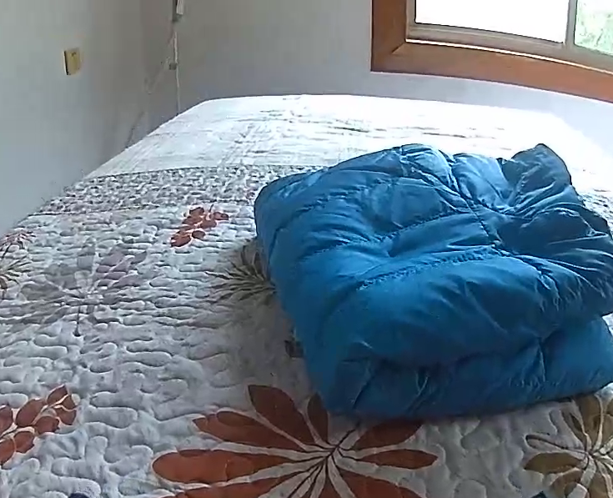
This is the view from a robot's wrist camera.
range to the surface at column 301, row 217 (cm)	41.1
camera depth of the surface at column 576, row 271 (cm)	29.6
larger camera distance the surface at column 489, row 342 or the surface at column 334, row 81	surface at column 334, row 81
real distance the surface at column 576, row 271 to the surface at column 489, row 342 (cm)	7.8
lens-to-surface at column 92, row 0 distance (cm)	163.4
the surface at column 408, row 252 camera depth (cm)	35.3
